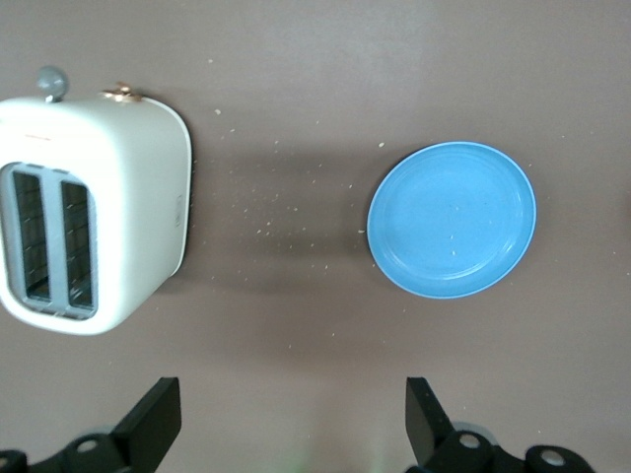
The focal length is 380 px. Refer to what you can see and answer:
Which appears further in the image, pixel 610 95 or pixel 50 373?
pixel 50 373

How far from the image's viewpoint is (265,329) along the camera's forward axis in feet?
1.825

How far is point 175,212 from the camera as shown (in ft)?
1.456

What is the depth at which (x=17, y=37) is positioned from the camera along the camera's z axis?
17.04 inches

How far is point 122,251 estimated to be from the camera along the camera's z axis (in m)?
0.348

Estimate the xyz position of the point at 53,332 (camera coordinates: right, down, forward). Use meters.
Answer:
(-0.409, 0.142, 0.583)

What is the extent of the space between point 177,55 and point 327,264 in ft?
1.011

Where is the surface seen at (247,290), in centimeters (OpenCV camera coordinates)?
(-9.9, 7.0, 53.5)

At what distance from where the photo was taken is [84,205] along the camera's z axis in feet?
1.191

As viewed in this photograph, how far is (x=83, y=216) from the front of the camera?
0.364m

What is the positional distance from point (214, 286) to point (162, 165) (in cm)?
20.3

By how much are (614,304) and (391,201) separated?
13.33 inches

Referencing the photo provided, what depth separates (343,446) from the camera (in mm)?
632

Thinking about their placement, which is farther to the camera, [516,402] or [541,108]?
[516,402]

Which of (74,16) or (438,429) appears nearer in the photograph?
(438,429)

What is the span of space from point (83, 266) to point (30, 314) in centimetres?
6.7

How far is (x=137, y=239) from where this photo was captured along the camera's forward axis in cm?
36.3

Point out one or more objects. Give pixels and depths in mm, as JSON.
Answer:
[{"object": "white toaster", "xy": [93, 211], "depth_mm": 330}, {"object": "blue plate", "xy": [454, 218], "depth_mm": 473}]
